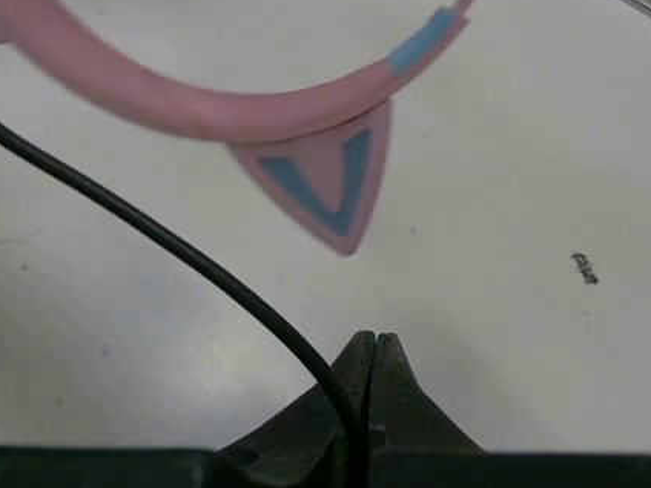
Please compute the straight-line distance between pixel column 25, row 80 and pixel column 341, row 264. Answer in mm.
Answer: 340
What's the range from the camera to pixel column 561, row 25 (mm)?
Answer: 598
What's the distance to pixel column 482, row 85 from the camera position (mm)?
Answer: 545
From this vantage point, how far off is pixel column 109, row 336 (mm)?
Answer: 411
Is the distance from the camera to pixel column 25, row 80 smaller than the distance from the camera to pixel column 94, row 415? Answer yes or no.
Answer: no
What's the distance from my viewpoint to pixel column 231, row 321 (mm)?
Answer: 414
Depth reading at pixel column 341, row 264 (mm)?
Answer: 436
